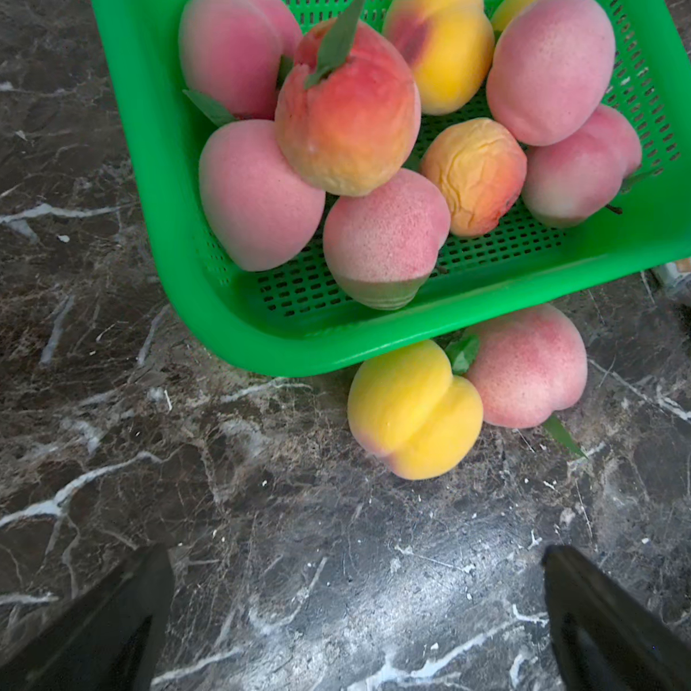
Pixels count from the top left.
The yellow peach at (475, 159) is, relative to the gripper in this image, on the right.
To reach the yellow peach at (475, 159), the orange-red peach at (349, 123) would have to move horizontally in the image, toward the right.
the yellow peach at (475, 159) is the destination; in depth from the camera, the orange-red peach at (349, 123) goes farther
